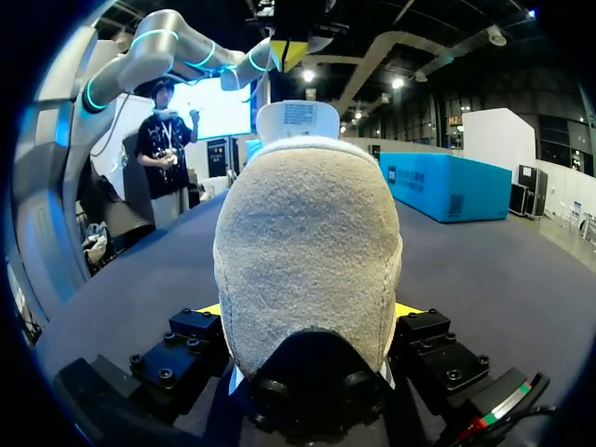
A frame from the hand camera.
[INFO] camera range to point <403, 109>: 5.2 meters
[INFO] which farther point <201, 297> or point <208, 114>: point <208, 114>
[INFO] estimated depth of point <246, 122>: 1.6 meters
